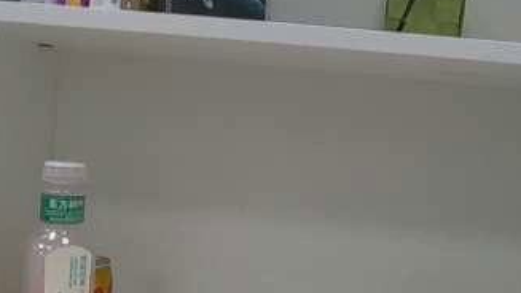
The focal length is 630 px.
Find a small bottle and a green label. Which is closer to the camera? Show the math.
Small bottle: at (438, 3), depth ~ 70.9 cm
Green label: at (59, 207), depth ~ 57.6 cm
Depths: 57.6 < 70.9
Closer to the camera: green label
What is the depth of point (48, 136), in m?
0.770
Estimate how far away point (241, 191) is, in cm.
77.8
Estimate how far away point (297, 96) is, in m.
0.763
